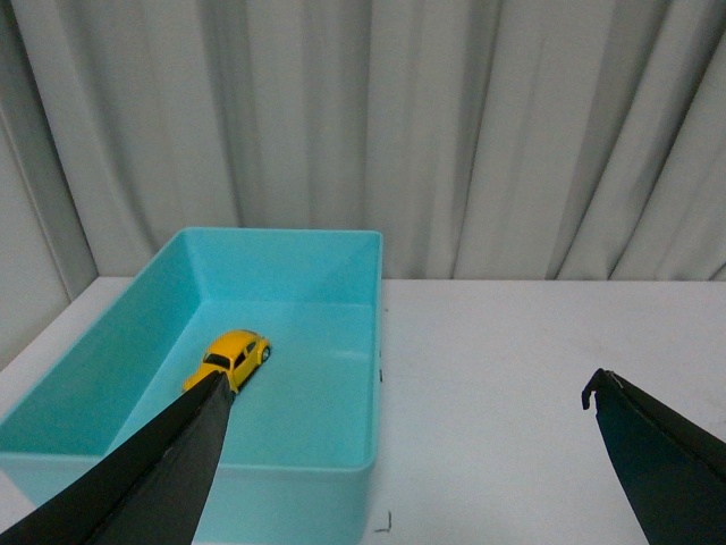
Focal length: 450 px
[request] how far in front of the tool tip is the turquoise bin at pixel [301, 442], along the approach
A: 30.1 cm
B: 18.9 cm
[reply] B
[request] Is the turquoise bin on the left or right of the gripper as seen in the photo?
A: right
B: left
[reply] B
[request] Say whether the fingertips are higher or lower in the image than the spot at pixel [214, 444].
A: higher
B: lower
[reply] A
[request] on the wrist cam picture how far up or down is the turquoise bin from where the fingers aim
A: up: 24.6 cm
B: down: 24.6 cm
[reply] B
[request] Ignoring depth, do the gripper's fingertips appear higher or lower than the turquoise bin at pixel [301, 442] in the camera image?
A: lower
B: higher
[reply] B
